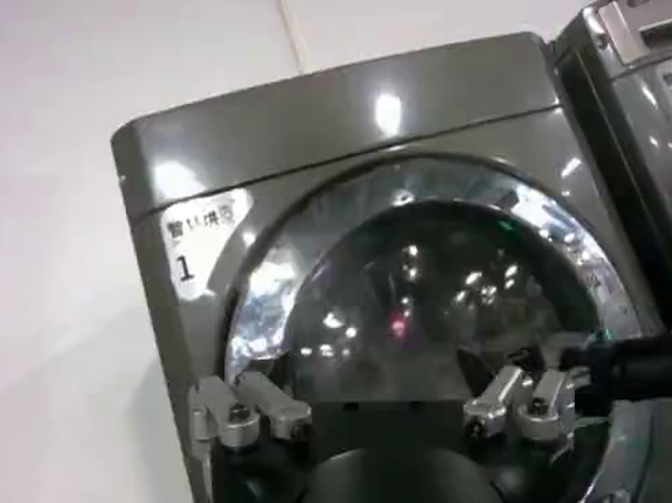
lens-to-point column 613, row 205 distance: 730mm.
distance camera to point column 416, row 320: 590mm.
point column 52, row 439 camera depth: 1103mm.
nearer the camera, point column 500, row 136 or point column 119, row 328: Point column 500, row 136.
